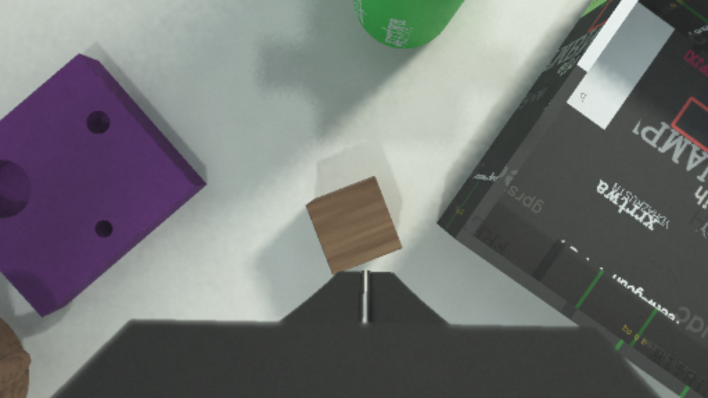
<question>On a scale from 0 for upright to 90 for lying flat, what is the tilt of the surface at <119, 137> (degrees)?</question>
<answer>About 90°.</answer>
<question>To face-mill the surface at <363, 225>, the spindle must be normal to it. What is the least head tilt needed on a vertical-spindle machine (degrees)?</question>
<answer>About 0°.</answer>
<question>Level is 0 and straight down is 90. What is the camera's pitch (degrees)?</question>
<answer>About 85°.</answer>
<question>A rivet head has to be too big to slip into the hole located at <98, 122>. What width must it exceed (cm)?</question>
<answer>About 1.0 cm.</answer>
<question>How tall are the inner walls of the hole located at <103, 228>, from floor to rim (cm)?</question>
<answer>About 1.0 cm.</answer>
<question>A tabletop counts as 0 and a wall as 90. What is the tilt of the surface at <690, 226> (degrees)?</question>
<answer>About 0°.</answer>
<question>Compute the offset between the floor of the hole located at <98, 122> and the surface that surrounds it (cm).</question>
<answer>About 0.9 cm.</answer>
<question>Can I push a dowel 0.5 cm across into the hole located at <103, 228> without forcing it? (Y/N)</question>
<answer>Y.</answer>
